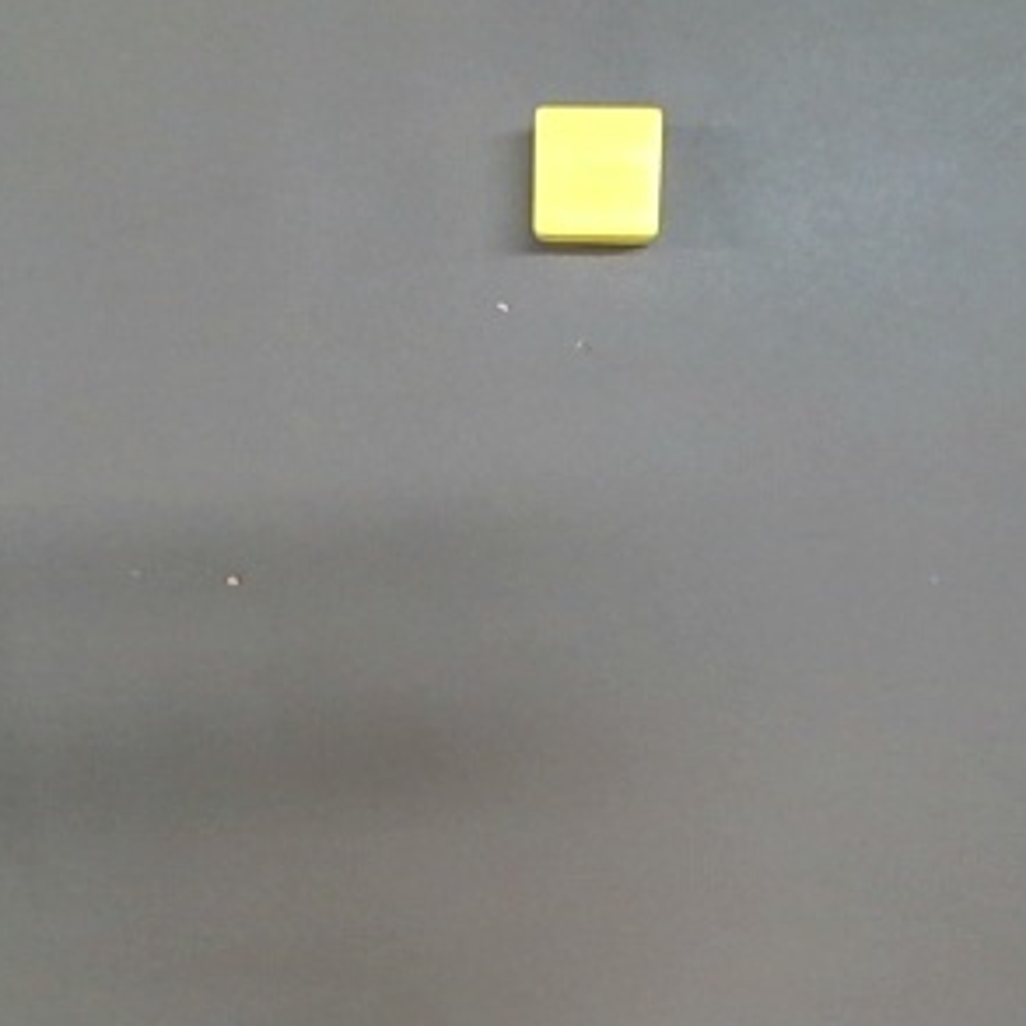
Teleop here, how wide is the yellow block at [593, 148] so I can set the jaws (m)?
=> 0.049 m wide.
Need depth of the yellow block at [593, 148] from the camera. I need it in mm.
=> The yellow block at [593, 148] sits about 528 mm away.
